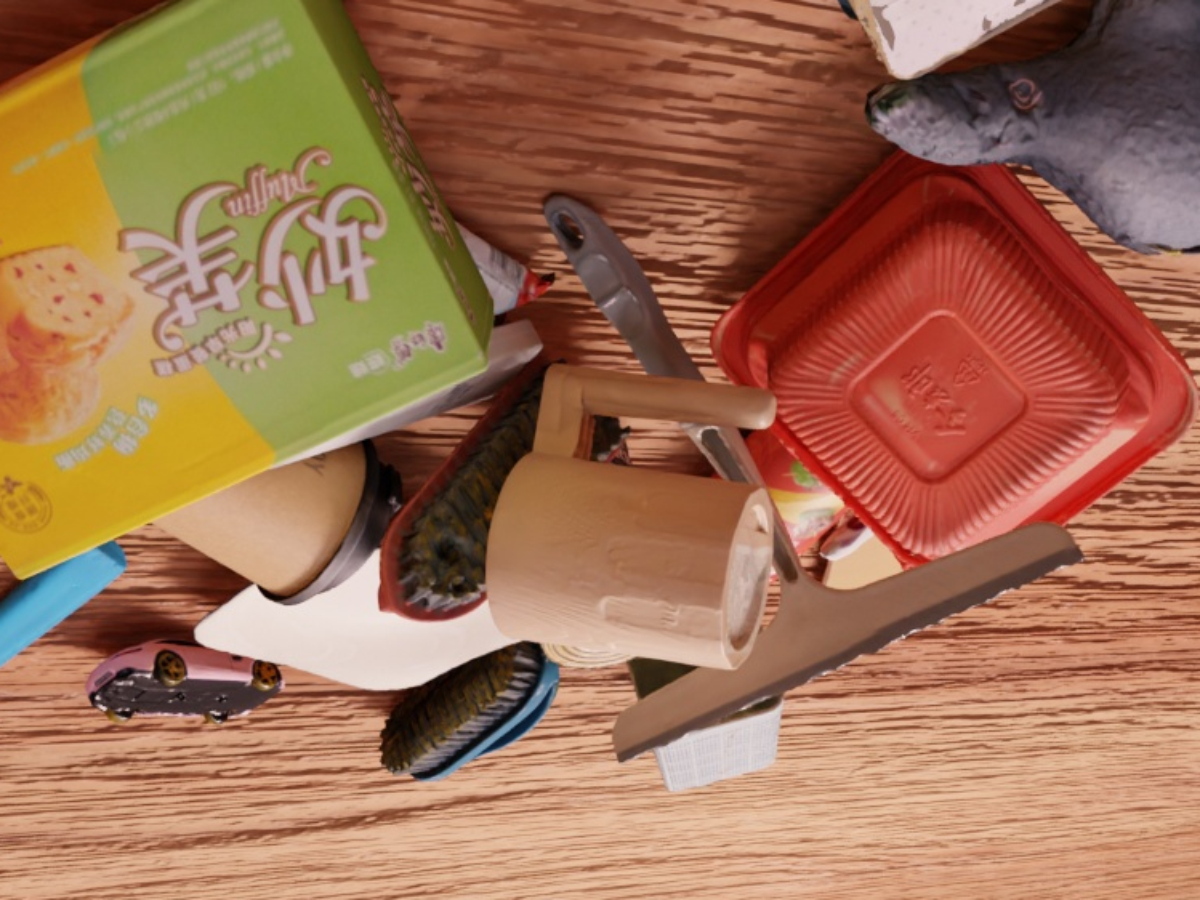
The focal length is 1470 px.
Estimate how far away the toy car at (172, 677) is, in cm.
84.8
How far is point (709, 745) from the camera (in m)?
0.924
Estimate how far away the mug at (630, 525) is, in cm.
63.4
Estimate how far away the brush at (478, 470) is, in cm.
70.8
